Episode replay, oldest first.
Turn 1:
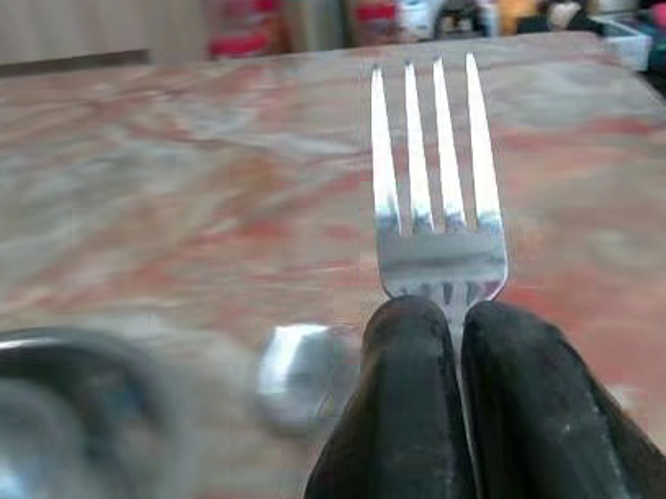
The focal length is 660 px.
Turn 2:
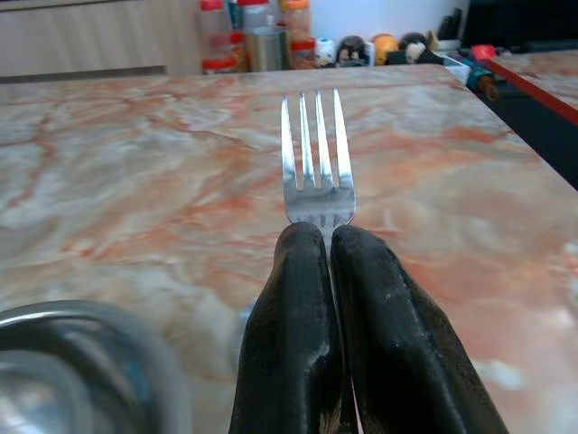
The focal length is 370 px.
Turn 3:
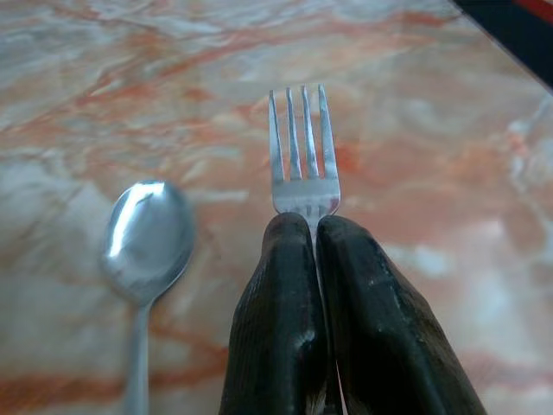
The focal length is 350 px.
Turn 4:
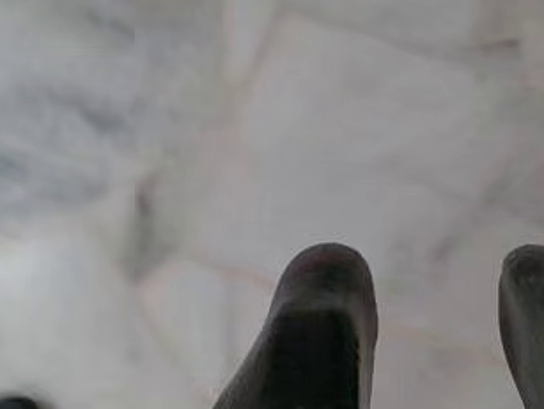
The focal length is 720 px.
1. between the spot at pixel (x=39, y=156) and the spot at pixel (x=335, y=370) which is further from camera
The spot at pixel (x=39, y=156)
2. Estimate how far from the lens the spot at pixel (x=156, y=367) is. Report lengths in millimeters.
682 mm
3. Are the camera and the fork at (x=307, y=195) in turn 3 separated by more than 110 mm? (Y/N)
Y
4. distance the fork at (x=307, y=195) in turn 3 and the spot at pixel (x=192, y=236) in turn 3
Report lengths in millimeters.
49 mm
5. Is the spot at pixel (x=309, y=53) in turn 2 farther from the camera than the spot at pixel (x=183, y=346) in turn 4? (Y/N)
Y
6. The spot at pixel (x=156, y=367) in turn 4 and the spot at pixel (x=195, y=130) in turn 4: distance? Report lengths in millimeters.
238 mm
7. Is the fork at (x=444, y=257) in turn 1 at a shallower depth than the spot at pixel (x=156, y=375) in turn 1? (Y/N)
Y
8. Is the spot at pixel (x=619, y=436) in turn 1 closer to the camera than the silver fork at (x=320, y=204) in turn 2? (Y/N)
Y
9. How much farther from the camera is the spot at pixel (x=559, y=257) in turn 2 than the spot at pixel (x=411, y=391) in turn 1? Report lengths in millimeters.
162 mm
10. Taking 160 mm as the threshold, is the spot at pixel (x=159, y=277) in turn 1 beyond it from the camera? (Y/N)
Y
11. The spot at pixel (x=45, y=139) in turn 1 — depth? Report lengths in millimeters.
596 mm
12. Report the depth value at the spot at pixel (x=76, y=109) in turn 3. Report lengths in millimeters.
230 mm
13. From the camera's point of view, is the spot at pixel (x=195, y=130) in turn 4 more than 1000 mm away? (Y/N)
N
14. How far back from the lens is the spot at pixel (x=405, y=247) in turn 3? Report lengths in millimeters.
134 mm
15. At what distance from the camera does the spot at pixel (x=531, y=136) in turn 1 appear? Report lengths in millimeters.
458 mm
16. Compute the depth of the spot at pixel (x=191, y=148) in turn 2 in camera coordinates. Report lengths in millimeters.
411 mm
